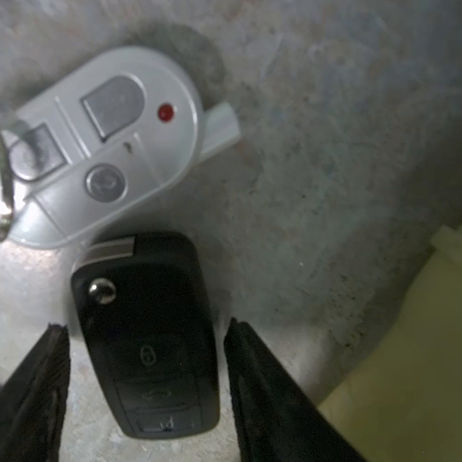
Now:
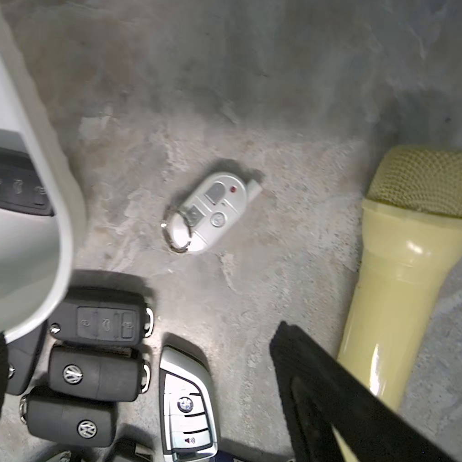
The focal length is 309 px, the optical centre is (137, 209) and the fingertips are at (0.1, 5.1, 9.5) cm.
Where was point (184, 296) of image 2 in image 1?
[6, 315]
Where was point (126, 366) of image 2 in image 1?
out of view
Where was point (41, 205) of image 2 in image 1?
out of view
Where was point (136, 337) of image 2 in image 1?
out of view
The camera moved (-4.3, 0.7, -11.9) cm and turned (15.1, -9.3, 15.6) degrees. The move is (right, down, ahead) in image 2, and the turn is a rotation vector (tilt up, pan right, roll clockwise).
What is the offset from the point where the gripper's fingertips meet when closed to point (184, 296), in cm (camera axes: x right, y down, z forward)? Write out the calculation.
Match in image 1: (6, 315)
Lens distortion: small
Corrected for the turn = (6, 315) rotated by (-15.1, 9.3, -15.6) degrees = (94, 438)
Disparity in y = 438 - 296 = 142 px
Pixels from centre = 438 - 209 = 229 px
Depth = (focal length * move down - pixels from centre * move ahead) / disparity = (309 * 0.7 - 229 * (-11.9)) / 142 = (216.3 - (-2725.1)) / 142 = 2941.4 / 142 = 20.7 cm
Right of the camera ~ 3.2 cm
Down from the camera ~ 5.4 cm
From the fingertips = (right, down, depth) - fingertips = (3.2, 5.4, 20.7) - (0.1, 5.1, 9.5) = (3.1, 0.3, 11.2) cm
Between the fingers? no
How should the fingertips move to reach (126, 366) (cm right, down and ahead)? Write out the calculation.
Match in image 1: out of view, so can't triangulate
Depth ~ 19.7 cm
Right of the camera ~ -0.7 cm
Down from the camera ~ 9.3 cm
From the fingertips = (right, down, depth) - fingertips = (-0.7, 9.3, 19.7) - (0.1, 5.1, 9.5) = (-0.8, 4.2, 10.2) cm
Between the fingers? no
